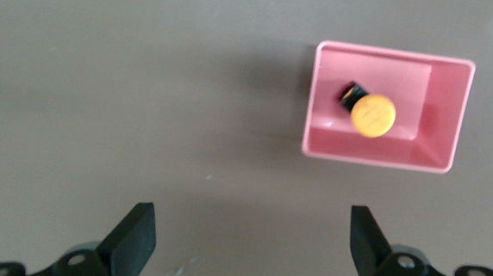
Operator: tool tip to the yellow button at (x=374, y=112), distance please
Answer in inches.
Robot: 6.8 inches
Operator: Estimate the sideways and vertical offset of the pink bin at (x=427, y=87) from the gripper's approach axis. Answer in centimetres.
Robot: 18.1 centimetres to the right, then 4.1 centimetres up
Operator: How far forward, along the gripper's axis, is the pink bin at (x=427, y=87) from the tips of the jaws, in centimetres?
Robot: 21.3 centimetres
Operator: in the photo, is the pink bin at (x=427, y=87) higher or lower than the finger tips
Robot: higher
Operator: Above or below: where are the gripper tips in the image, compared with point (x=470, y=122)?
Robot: below
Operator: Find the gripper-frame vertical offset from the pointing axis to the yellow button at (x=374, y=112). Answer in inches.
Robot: 1.0 inches up
